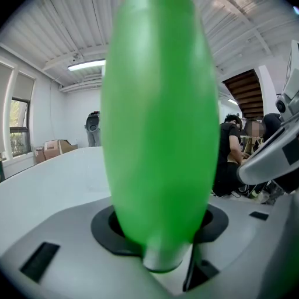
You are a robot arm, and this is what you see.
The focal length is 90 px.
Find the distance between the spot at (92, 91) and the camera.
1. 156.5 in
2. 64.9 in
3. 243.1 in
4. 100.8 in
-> 4
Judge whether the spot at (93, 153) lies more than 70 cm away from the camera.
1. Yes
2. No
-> 1
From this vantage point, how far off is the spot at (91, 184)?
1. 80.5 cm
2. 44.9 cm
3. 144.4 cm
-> 1
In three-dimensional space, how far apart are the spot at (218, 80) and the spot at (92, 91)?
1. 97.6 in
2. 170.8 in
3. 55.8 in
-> 2
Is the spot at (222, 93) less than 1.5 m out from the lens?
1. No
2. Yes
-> 1
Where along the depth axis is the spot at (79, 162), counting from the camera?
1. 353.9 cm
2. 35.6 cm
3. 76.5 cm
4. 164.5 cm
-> 3
